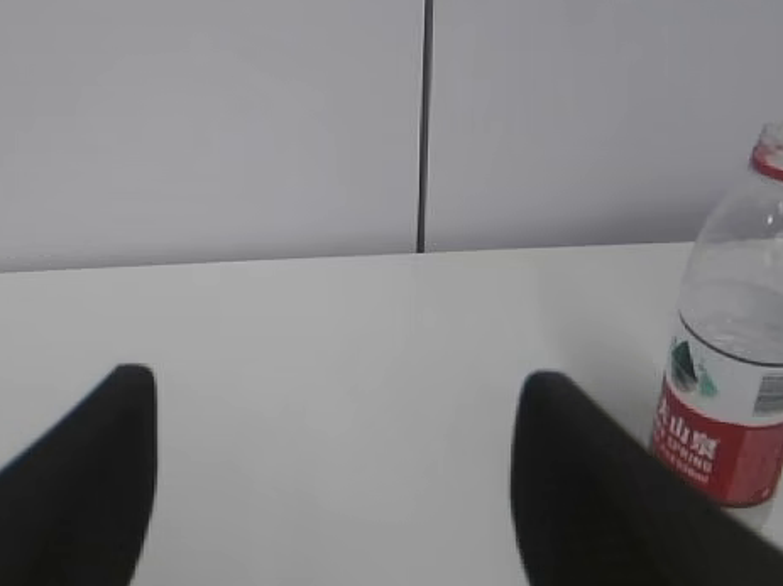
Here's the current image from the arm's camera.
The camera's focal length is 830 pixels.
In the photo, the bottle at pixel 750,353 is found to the right of the gripper.
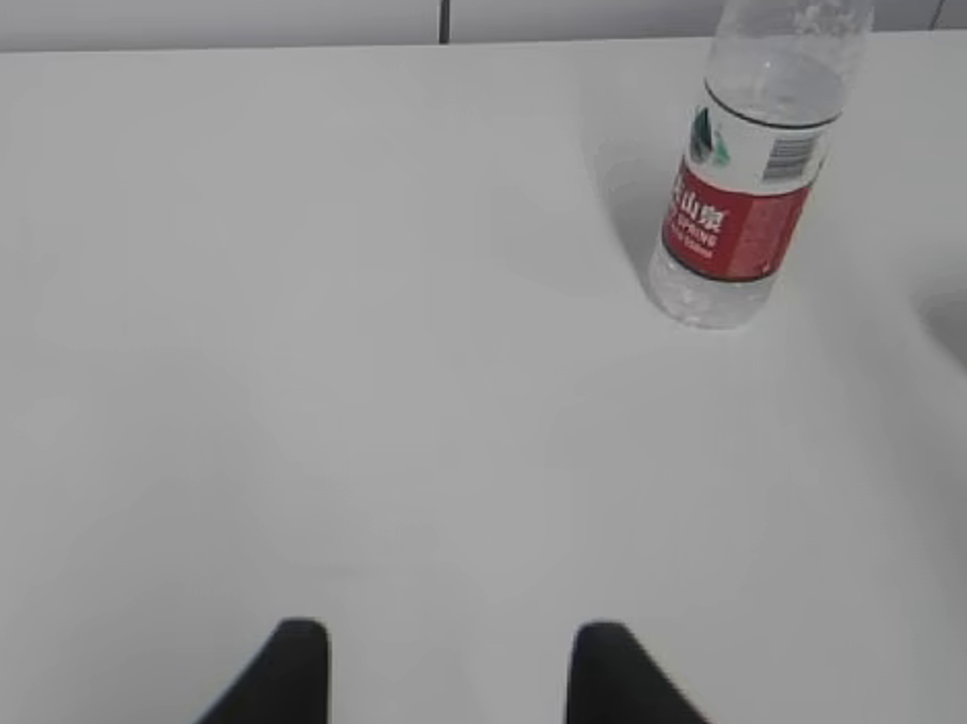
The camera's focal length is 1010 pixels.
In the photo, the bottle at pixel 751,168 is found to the right of the gripper.
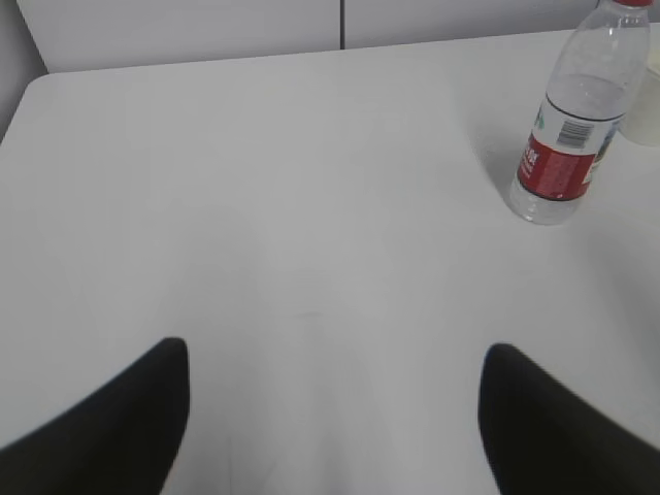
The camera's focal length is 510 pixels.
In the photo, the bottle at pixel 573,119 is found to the right of the gripper.
